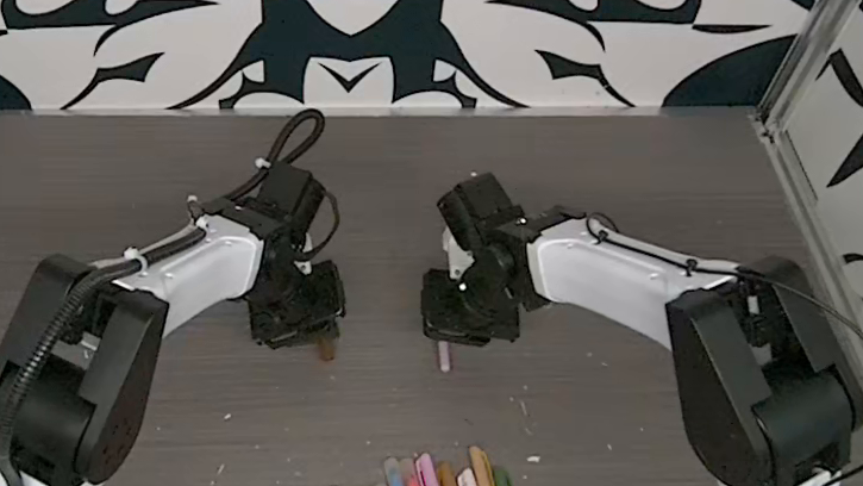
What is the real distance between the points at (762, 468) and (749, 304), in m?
0.111
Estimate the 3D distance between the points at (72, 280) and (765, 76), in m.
1.033
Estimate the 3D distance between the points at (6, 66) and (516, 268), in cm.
77.4
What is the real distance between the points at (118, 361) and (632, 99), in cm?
94.4
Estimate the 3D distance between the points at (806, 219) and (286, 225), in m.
0.781
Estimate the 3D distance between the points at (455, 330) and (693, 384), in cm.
35.0
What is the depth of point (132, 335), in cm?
56.8
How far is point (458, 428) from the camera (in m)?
0.945
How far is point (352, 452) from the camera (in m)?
0.927
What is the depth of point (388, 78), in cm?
123.4
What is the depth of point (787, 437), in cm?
54.9
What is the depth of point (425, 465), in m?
0.906
